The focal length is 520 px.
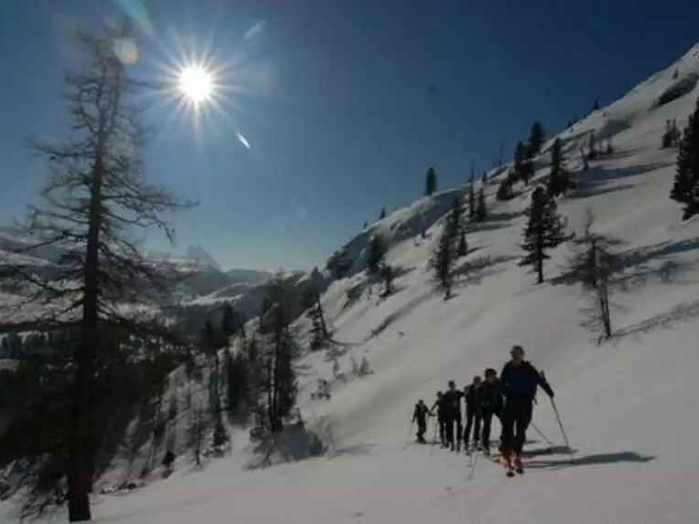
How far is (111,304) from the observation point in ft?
37.3

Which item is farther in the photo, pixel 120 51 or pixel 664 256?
pixel 664 256

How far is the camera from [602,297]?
3989cm

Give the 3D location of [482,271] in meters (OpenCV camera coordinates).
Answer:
(20.22, 1.47, 79.23)

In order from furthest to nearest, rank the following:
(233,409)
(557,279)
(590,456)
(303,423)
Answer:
(233,409) → (557,279) → (303,423) → (590,456)

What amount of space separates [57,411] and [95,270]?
3.04m

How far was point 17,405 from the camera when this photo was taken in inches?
438

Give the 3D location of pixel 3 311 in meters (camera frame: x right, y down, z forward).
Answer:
(-6.92, 0.98, 10.42)

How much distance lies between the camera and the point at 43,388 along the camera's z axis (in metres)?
10.9

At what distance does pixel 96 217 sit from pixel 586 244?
54.6m

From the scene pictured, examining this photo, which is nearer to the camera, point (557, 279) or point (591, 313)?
point (591, 313)

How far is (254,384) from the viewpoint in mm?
65822

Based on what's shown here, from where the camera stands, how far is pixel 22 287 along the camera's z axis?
34.0 feet

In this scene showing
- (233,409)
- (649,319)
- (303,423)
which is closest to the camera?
(649,319)

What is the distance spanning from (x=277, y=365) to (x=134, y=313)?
109 feet

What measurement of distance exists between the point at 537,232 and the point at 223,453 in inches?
1605

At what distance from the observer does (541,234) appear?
5770cm

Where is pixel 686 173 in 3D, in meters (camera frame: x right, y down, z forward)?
(41.79, -11.00, 64.53)

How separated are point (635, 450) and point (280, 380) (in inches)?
1452

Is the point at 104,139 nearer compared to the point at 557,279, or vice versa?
the point at 104,139

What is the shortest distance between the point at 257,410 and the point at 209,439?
72.0 ft

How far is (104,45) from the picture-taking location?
35.4ft

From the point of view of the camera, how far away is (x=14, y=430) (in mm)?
10639
